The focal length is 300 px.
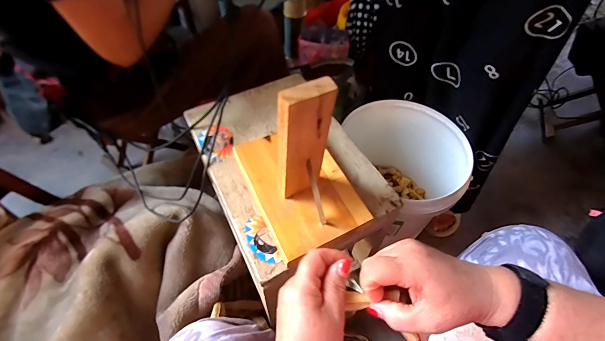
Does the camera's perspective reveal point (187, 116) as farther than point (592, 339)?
Yes

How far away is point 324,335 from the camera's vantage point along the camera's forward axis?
26.3 centimetres

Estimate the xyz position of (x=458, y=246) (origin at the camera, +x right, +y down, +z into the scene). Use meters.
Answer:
(0.494, 0.239, 0.961)

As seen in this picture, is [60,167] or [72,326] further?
[60,167]

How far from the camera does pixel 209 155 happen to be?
1.694 ft

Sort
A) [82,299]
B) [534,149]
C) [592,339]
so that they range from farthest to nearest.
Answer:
[534,149], [82,299], [592,339]

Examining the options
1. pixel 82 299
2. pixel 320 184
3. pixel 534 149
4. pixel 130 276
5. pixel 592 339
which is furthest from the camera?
pixel 534 149

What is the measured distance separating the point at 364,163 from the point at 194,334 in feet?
1.156

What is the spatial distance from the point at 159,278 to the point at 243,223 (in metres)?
0.297

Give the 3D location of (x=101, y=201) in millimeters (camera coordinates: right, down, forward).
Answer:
(-465, 71, 703)

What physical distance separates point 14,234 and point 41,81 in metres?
0.336

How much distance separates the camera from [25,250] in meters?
0.608

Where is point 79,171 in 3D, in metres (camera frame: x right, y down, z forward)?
(-0.732, 0.003, 1.000)

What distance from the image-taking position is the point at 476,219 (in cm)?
97.5

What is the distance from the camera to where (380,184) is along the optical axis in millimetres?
502

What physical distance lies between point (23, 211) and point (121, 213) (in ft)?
1.059

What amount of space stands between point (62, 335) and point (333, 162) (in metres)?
0.526

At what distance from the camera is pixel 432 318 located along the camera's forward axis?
10.23 inches

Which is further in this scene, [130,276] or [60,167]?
[60,167]

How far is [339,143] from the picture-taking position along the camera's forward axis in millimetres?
546

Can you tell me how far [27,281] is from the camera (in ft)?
1.918

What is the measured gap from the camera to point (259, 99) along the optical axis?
0.600 m

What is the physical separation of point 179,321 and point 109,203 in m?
0.342
